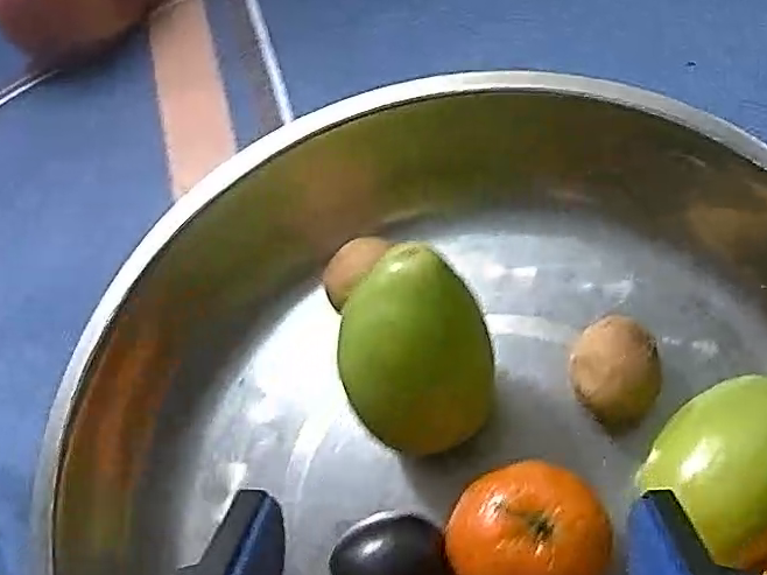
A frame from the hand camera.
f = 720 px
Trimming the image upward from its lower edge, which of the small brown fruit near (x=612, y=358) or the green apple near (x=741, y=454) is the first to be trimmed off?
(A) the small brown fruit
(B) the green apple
B
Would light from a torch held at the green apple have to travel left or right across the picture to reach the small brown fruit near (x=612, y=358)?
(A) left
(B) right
A
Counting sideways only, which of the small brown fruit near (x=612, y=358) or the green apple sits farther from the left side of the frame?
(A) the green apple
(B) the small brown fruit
A
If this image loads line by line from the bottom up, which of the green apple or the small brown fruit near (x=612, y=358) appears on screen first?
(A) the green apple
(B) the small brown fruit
A
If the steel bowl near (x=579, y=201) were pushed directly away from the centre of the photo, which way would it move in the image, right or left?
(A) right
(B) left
A
